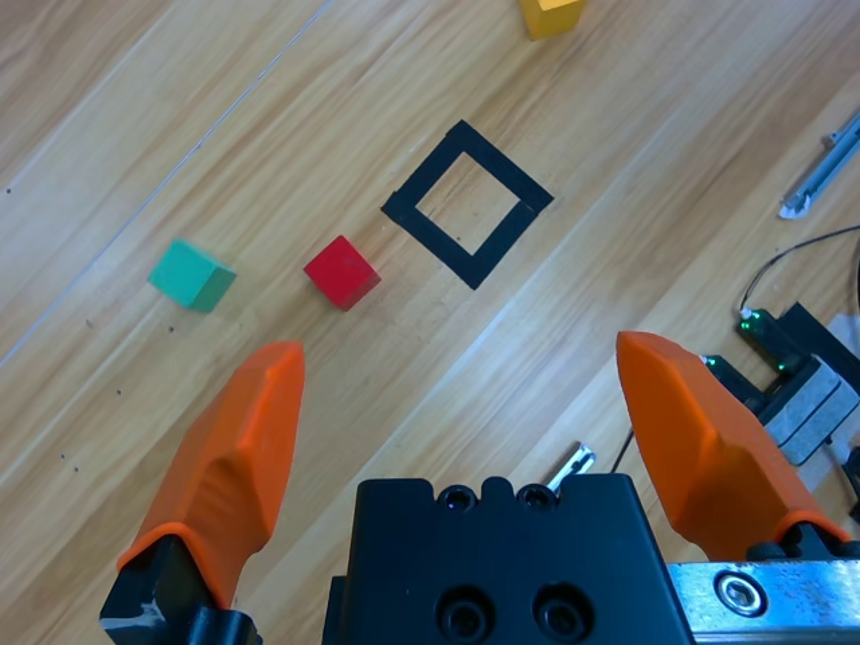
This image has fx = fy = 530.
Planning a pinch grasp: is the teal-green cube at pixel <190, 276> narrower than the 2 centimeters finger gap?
Nope.

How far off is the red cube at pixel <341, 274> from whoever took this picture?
39.4 centimeters.

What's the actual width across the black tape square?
10.2 centimeters.

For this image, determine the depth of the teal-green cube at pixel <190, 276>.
39.6 centimeters.

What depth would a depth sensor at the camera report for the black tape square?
43.3 centimeters.

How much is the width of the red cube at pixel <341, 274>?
4.5 centimeters.

